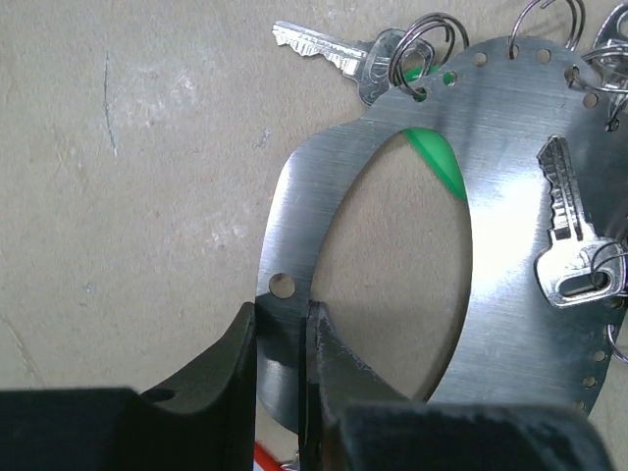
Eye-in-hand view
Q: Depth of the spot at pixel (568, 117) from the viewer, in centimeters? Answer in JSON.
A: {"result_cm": 12.5}
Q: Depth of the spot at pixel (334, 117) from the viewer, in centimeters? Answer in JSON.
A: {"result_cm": 13.9}
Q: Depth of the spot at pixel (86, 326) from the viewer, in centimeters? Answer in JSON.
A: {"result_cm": 16.4}
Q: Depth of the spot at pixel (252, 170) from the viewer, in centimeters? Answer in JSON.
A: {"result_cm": 14.6}
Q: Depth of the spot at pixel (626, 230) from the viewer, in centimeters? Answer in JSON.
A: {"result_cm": 12.8}
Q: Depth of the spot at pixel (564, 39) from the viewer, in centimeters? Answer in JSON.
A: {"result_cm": 12.7}
